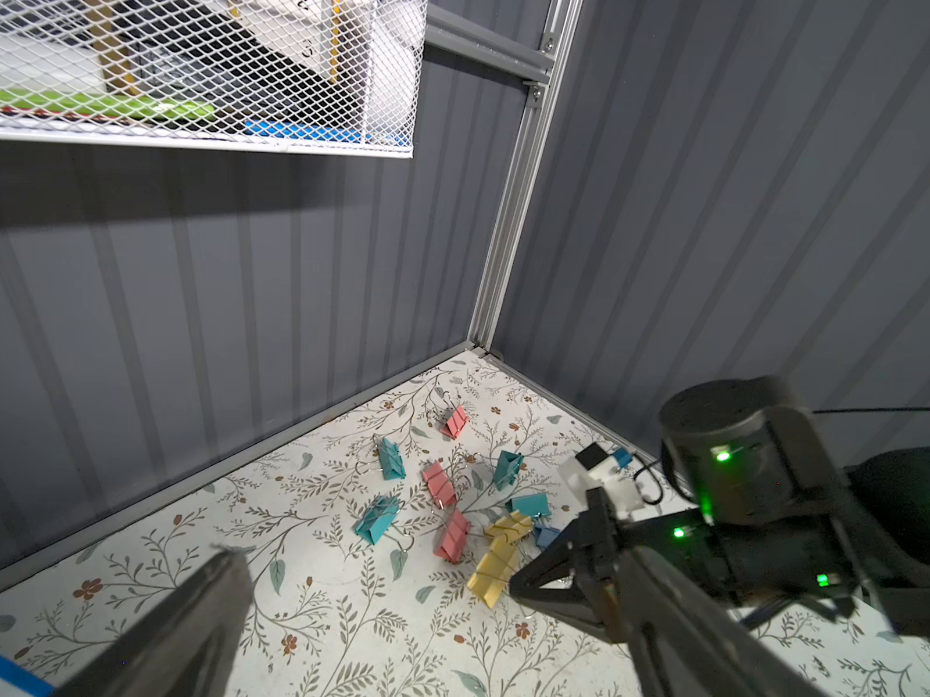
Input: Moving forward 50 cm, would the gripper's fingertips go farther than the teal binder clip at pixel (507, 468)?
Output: yes
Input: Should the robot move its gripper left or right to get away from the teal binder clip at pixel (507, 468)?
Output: left
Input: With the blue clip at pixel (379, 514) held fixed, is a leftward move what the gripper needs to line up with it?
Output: yes
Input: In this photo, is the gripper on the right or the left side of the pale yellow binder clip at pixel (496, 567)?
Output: left
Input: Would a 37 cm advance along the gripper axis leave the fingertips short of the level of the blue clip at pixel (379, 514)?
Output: no
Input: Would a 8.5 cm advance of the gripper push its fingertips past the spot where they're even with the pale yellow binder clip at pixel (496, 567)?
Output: no
